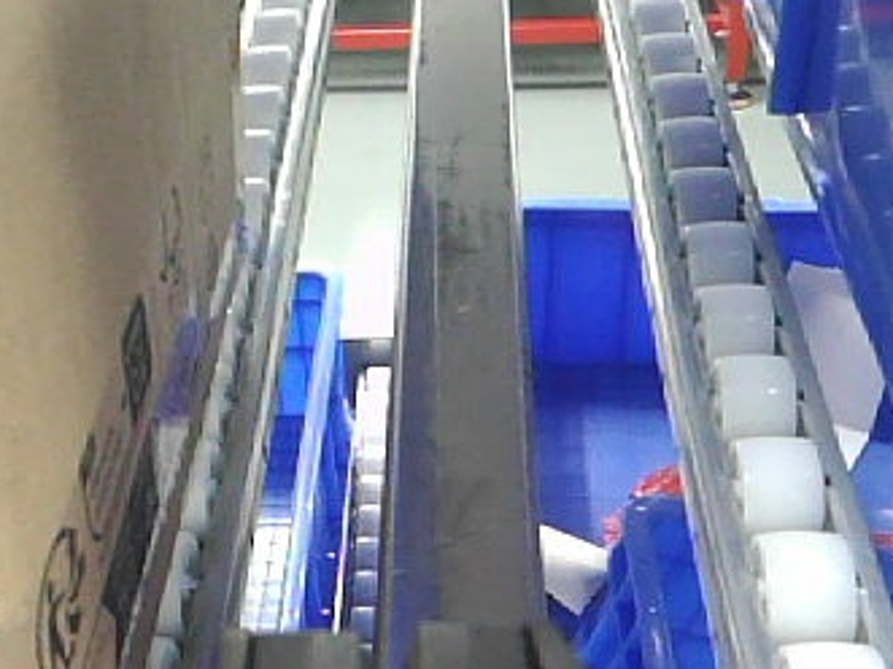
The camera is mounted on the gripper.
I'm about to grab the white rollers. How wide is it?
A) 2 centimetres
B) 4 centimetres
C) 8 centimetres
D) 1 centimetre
A
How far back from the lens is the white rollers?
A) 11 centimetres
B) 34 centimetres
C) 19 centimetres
B
